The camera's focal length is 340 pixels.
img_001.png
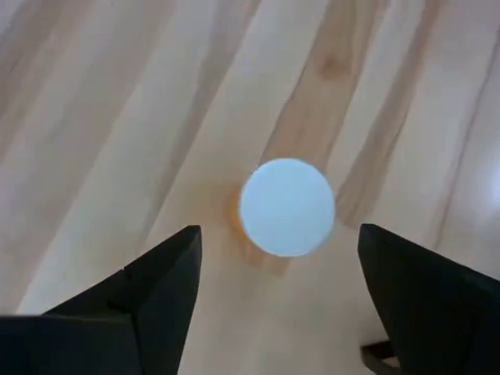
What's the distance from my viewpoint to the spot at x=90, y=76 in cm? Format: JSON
{"estimate_cm": 19.8}
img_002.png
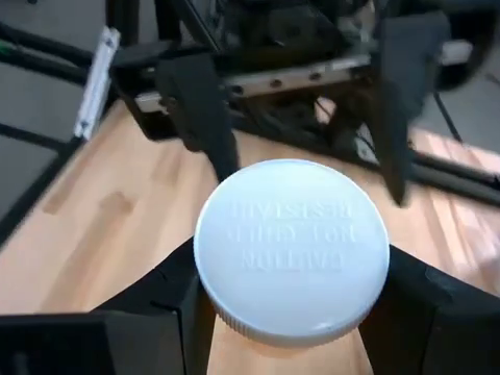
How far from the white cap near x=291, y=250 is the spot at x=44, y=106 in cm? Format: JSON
{"estimate_cm": 201.0}
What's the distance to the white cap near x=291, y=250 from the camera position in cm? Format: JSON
{"estimate_cm": 7.0}
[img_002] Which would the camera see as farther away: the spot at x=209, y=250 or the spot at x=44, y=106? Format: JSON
{"estimate": "spot at x=44, y=106"}
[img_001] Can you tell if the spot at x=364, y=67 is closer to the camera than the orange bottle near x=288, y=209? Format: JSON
{"estimate": false}
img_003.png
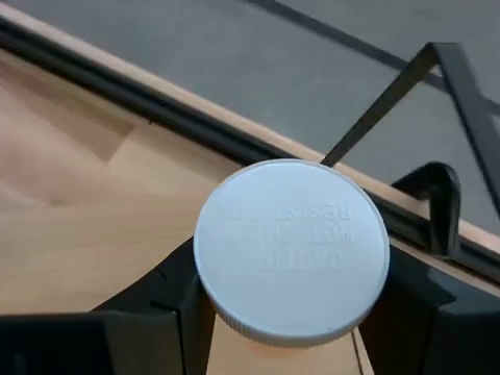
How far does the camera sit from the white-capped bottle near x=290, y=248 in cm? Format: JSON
{"estimate_cm": 7.1}
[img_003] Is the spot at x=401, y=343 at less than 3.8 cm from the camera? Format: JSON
{"estimate": false}
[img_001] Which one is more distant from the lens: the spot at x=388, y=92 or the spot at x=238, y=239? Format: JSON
{"estimate": "spot at x=388, y=92"}
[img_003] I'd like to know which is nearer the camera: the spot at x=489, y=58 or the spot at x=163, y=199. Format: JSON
{"estimate": "spot at x=163, y=199"}
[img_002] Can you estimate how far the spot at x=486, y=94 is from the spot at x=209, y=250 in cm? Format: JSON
{"estimate_cm": 402.3}
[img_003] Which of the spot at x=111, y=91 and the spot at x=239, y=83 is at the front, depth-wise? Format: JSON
{"estimate": "spot at x=111, y=91"}
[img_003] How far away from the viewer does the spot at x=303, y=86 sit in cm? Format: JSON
{"estimate_cm": 139.1}
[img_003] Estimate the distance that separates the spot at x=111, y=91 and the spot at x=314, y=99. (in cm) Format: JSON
{"estimate_cm": 120.1}
